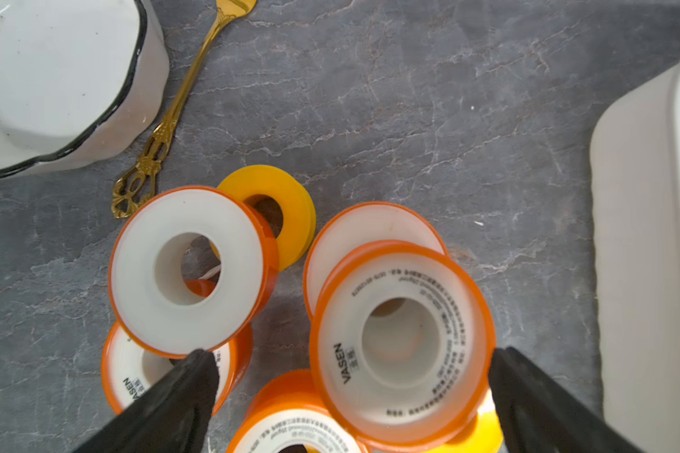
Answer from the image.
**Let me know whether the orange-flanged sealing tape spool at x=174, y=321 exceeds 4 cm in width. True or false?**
true

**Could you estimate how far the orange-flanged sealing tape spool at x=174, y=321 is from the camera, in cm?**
13.1 cm

